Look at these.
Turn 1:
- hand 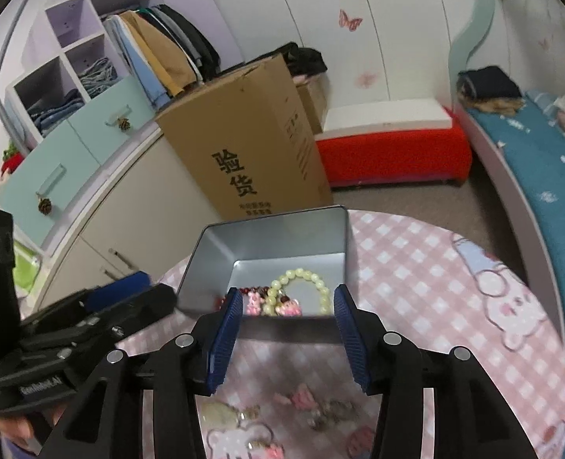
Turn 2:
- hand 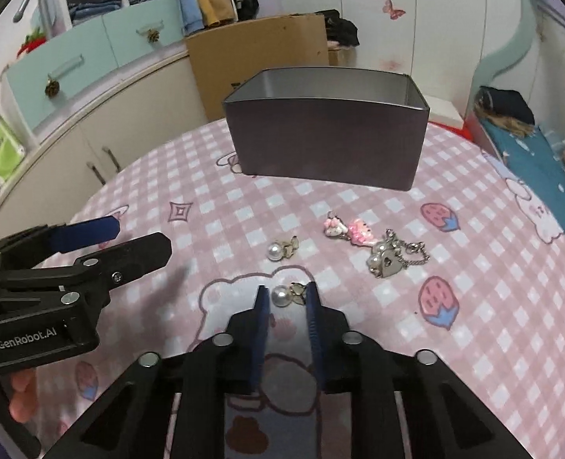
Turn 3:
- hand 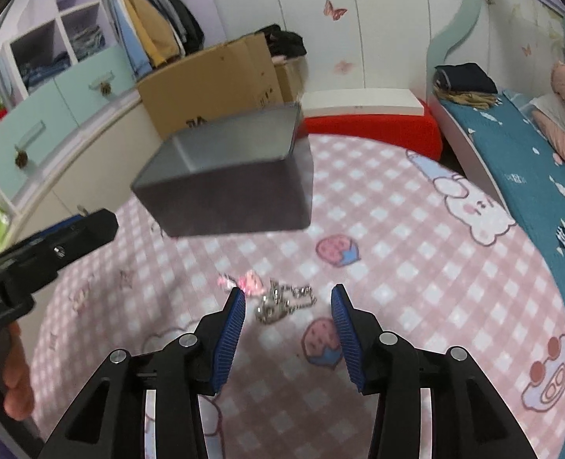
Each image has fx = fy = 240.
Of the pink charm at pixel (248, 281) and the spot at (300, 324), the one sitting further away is the pink charm at pixel (248, 281).
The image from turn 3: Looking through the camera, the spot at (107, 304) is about 0.19 meters away.
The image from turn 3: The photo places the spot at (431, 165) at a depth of 0.21 meters.
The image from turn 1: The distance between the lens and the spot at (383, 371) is 0.06 meters.
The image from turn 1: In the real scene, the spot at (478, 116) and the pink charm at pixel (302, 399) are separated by 1.25 meters, point to point.
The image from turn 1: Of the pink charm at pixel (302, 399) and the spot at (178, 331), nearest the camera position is the pink charm at pixel (302, 399).
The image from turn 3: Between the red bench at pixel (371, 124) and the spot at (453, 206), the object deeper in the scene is the red bench at pixel (371, 124).
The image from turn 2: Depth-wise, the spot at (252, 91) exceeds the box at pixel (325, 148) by 0.03 meters.
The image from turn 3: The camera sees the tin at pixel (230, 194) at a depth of 0.17 meters.
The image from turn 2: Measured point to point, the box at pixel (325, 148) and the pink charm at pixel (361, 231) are 0.06 meters apart.
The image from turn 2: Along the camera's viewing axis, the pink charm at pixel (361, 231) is 0.14 meters out.
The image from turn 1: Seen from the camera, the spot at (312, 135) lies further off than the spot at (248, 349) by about 0.83 meters.
